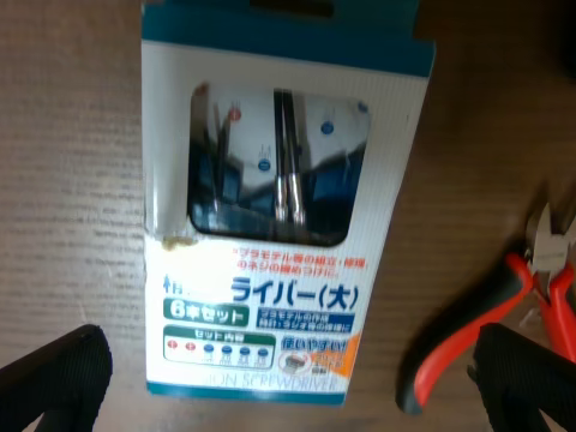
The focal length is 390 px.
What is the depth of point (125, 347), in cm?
16.2
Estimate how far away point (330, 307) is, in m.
0.130
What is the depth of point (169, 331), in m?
0.133
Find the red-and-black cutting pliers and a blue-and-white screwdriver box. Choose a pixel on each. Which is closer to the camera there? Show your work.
Red-and-black cutting pliers: pixel (534, 269), depth ≈ 14.2 cm
Blue-and-white screwdriver box: pixel (276, 88), depth ≈ 10.3 cm
Comparison: 10.3 < 14.2
Closer: blue-and-white screwdriver box
